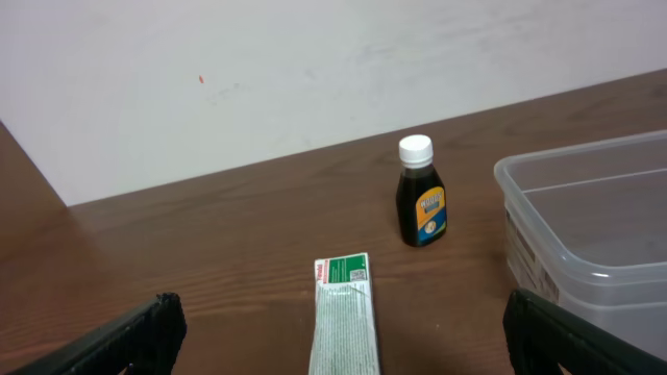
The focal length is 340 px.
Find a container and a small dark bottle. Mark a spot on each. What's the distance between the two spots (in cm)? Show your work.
Container: at (585, 191), depth ≈ 28.0 cm
Small dark bottle: at (420, 194), depth ≈ 31.8 cm
Gap across the image ≈ 12.9 cm
Depth gap = 31.8 - 28.0 = 3.8 cm
Distance = √(gap across the image² + depth gap²) = √(12.9² + 3.8²) = 13.4 cm
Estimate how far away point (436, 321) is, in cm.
27.3
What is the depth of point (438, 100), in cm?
58.9
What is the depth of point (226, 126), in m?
0.60
